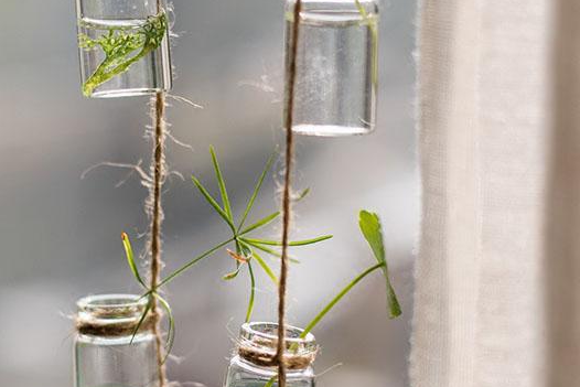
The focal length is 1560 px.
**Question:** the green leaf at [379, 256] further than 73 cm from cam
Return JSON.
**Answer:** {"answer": false}

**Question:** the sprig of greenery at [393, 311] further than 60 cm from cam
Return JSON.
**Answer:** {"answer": false}

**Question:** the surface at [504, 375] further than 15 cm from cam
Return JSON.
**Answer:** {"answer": true}

